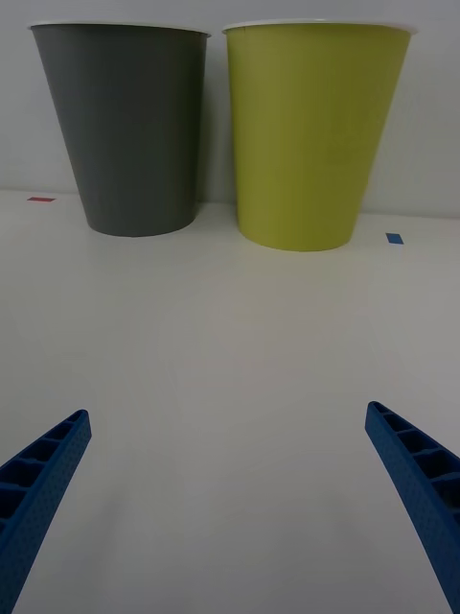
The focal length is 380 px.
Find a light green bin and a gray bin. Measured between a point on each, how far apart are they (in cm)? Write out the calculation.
Light green bin: at (307, 144), depth: about 39.7 cm
Gray bin: at (129, 134), depth: about 42.4 cm
Offset in the image plane: about 19.7 cm
Depth offset = 42.4 - 39.7 = 2.7 cm
Distance = sqrt(offset in the image plane^2 + depth offset^2) = sqrt(19.7^2 + 2.7^2) = 19.9 cm
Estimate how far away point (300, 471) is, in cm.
21.5
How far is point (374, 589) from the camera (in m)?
0.166
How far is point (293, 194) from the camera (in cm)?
43.1
